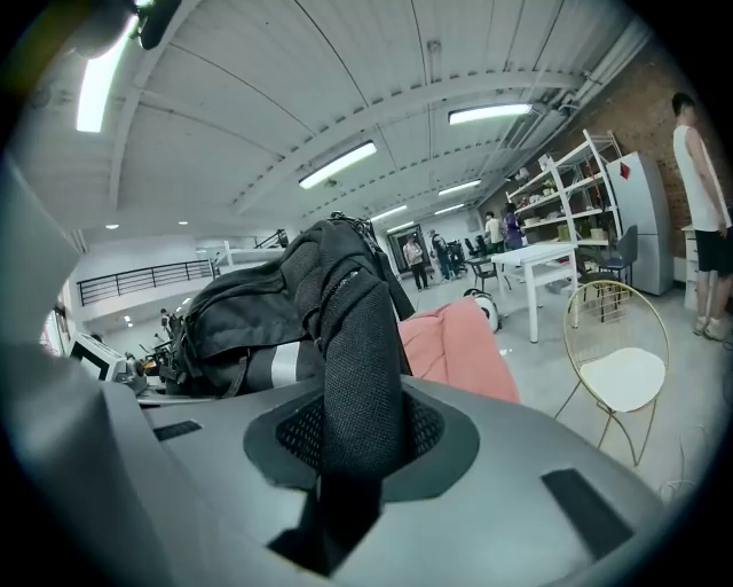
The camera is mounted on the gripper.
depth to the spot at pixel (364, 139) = 2.08 meters.
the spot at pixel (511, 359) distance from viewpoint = 1.23 meters.
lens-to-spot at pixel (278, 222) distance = 3.68 meters.
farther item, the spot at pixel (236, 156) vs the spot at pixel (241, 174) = The spot at pixel (241, 174).
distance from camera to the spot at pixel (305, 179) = 2.16 meters.
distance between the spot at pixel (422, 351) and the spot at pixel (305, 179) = 2.64 meters.
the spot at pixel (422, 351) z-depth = 0.54 meters.
